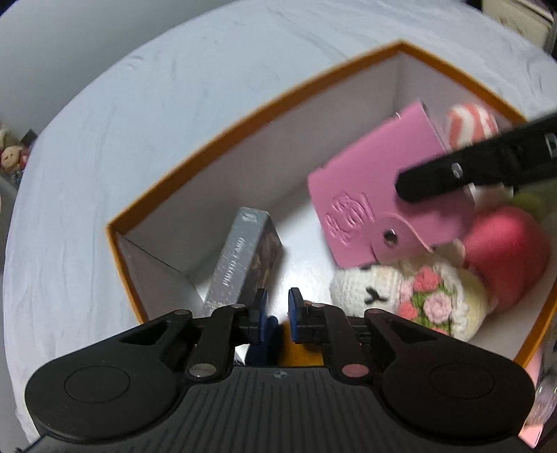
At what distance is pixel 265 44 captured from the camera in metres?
0.404

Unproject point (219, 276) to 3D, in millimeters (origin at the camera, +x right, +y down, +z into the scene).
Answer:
(-40, 29, 168)

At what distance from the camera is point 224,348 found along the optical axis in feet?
0.234

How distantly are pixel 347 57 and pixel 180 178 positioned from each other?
0.348 m

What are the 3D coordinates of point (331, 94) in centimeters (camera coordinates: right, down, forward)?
(4.5, -12.0, 19.8)

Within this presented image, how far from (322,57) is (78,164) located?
0.463m

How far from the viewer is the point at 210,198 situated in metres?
0.194

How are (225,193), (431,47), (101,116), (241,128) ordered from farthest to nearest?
(101,116), (431,47), (225,193), (241,128)

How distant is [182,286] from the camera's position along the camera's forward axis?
0.651 ft

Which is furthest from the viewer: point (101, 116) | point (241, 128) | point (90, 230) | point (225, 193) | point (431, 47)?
point (101, 116)

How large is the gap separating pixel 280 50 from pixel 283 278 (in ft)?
1.327

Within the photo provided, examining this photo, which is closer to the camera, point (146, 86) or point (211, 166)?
point (211, 166)

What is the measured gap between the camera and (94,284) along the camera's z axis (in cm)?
23.1

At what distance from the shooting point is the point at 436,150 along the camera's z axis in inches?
4.70

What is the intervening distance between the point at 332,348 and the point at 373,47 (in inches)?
18.84

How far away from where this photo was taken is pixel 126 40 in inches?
36.52

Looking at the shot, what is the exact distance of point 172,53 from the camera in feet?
1.597

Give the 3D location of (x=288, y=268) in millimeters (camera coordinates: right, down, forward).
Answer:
(7, 28, 207)

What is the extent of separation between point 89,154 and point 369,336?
49.0cm

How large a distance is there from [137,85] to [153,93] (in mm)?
104

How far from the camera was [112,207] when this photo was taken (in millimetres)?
276

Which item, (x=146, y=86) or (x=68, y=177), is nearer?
(x=68, y=177)

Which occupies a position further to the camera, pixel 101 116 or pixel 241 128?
pixel 101 116
